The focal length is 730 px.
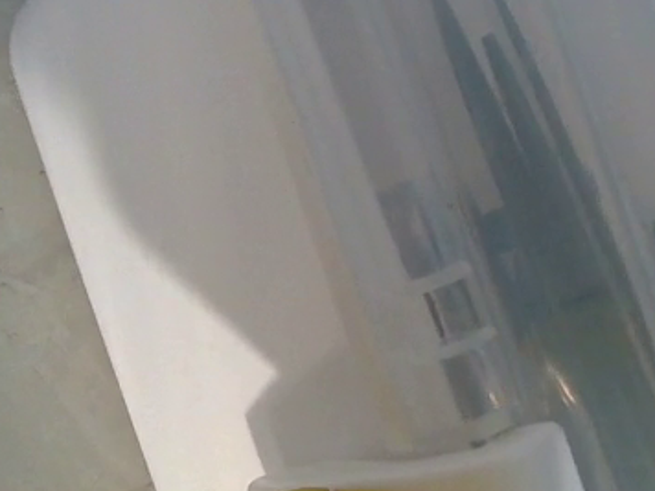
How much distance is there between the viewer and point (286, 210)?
4.19 inches

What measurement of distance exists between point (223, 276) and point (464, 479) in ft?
0.162

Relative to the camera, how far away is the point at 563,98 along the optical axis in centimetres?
22.8

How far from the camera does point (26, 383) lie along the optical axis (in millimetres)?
127

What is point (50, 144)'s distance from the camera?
13.7 centimetres

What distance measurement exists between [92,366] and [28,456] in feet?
0.068

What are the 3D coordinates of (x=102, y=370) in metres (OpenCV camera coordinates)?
(-0.043, 0.024, 0.139)

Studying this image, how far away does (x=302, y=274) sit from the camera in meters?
0.106

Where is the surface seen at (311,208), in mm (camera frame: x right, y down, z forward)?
(-2, -5, 103)

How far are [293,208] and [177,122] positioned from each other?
27 millimetres

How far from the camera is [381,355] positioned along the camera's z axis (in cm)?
10.0

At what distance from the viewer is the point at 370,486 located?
0.303 ft

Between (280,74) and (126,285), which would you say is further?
(126,285)

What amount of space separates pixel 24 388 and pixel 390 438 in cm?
6.8

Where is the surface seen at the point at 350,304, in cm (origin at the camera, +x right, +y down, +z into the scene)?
(0.3, 0.8, 10.2)

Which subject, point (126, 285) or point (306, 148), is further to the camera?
point (126, 285)

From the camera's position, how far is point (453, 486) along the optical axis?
0.090 metres

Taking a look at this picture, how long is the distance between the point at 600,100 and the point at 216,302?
0.554 ft

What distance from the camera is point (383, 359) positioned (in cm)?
10.0
